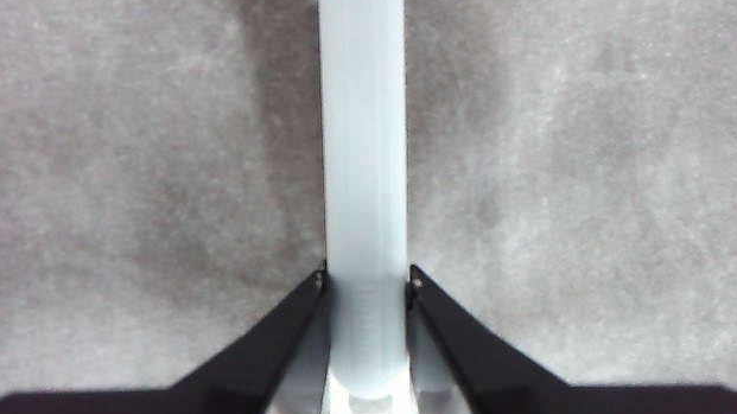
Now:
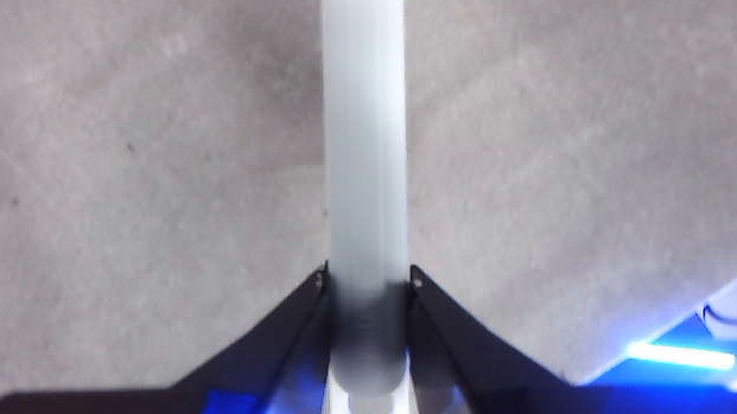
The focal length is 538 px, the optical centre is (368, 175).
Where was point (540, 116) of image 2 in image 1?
[656, 284]
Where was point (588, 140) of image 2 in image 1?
[716, 351]
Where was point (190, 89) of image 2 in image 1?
out of view
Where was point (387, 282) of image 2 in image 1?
moved
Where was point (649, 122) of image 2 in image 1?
out of view
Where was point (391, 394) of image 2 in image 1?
moved
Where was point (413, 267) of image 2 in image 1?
on the gripper
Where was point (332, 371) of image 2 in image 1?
moved
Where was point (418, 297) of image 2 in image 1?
on the gripper
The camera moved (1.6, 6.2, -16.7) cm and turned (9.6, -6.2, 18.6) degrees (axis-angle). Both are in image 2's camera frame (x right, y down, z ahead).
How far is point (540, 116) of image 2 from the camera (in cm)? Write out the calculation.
Match in image 1: (656, 284)
Lens distortion: small
With the camera's turn undone = (656, 284) rotated by (-9.6, 6.2, -18.6) degrees = (785, 271)
Disparity in x = 785 - 540 = 245 px
Pixels from centre = 785 - 368 = 417 px
Depth = (focal length * move right - pixels from centre * move ahead) / disparity = (538 * 1.6 - 417 * (-16.7)) / 245 = (860.8 - (-6963.9)) / 245 = 7824.7 / 245 = 31.9 cm
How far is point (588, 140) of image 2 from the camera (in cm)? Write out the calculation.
Match in image 1: (716, 351)
Lens distortion: small
With the camera's turn undone = (716, 351) rotated by (-9.6, 6.2, -18.6) degrees = (889, 324)
Disparity in x = 889 - 588 = 301 px
Pixels from centre = 889 - 368 = 521 px
Depth = (focal length * move right - pixels from centre * move ahead) / disparity = (538 * 1.6 - 521 * (-16.7)) / 301 = (860.8 - (-8700.7)) / 301 = 9561.5 / 301 = 31.8 cm
